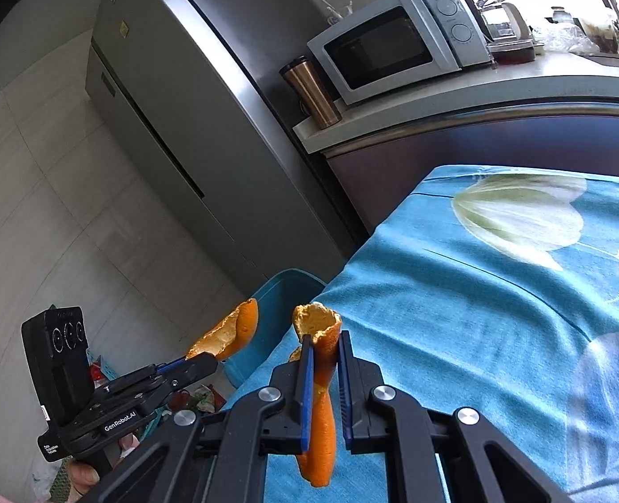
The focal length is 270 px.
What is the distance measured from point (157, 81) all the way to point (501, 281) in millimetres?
955

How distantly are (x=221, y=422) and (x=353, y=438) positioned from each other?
40 millimetres

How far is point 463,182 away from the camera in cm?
29.5

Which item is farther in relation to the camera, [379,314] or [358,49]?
[358,49]

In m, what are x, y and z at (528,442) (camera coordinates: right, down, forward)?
(0.121, 0.103, 0.085)

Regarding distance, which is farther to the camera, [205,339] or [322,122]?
[322,122]

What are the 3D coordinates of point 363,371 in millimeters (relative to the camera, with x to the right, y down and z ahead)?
(19, 43, 90)

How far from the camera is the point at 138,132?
2.983 feet

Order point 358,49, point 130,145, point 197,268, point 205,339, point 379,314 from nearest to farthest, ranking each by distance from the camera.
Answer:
point 205,339 → point 379,314 → point 358,49 → point 130,145 → point 197,268

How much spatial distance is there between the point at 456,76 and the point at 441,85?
0.094 meters

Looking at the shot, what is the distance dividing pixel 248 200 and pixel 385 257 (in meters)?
0.663

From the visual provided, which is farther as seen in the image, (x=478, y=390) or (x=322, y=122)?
(x=322, y=122)

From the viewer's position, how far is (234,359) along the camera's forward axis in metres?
0.414

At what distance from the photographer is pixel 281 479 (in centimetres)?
15.0

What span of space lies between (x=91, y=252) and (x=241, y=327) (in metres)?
1.326

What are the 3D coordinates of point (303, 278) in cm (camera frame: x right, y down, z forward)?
(-1.0, 4.4, 45.1)

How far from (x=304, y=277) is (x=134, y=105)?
99.5 cm

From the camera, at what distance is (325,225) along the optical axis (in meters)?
0.760

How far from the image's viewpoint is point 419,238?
0.880 feet

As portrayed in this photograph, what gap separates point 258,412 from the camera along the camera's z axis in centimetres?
6.6

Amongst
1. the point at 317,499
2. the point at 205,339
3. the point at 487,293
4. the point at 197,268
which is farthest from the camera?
the point at 197,268

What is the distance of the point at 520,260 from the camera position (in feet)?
0.562

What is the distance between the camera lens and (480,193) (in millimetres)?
265
